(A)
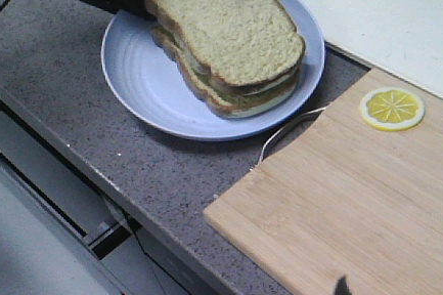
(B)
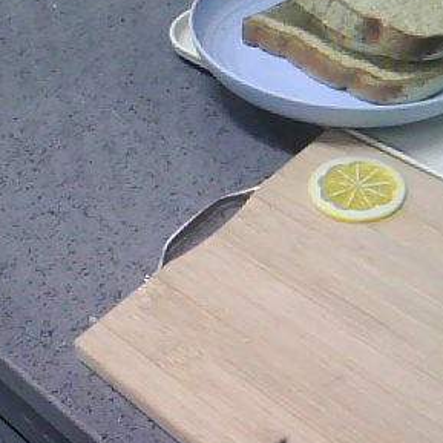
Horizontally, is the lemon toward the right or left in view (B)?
Right
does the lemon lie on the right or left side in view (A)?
Right
